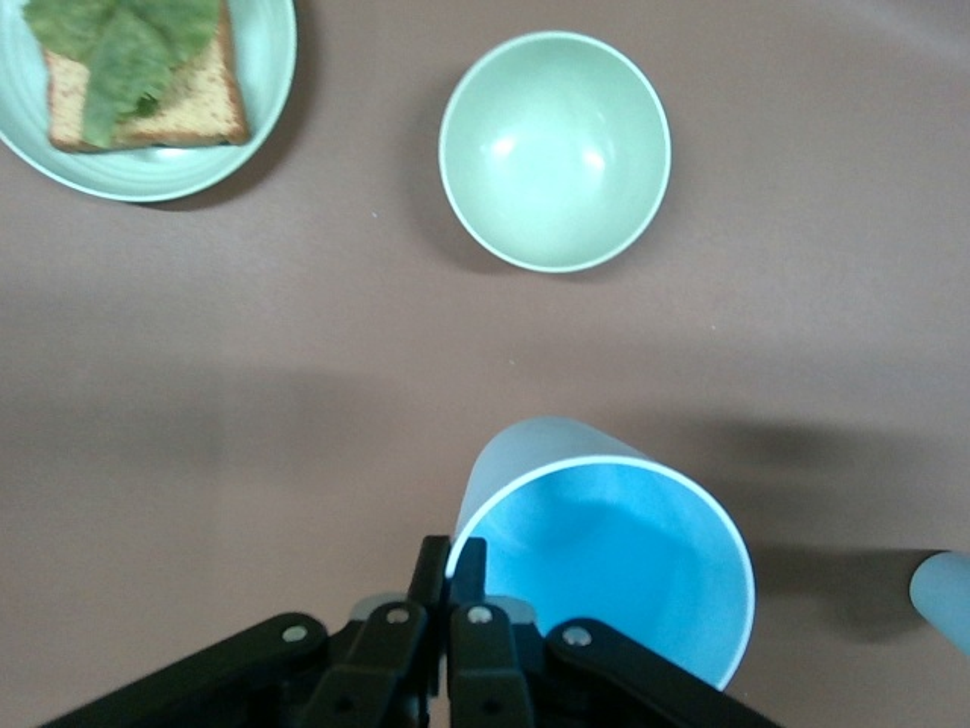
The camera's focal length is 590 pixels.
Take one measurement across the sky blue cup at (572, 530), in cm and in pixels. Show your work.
Physical size ≈ 7.6 cm
Endpoints: (465, 497), (754, 588)
Size in pixels = √((754 − 465)² + (588 − 497)²) = 303 px
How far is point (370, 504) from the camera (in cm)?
41.8
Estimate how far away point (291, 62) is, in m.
0.354
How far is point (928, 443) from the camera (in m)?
0.436
